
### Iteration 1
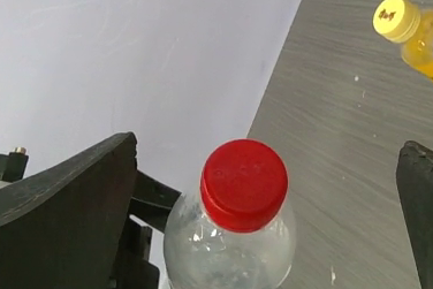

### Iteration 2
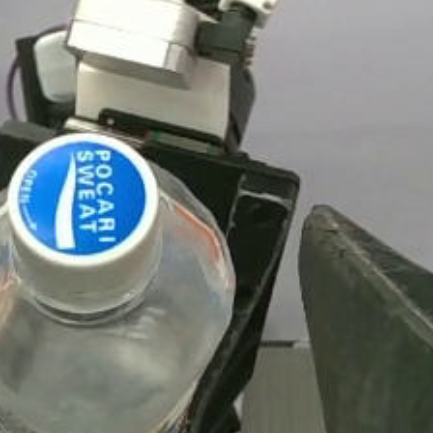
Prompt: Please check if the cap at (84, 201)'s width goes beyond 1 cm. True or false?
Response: True.

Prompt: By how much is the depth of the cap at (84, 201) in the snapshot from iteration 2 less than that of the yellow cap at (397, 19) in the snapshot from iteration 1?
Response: 17.0 cm.

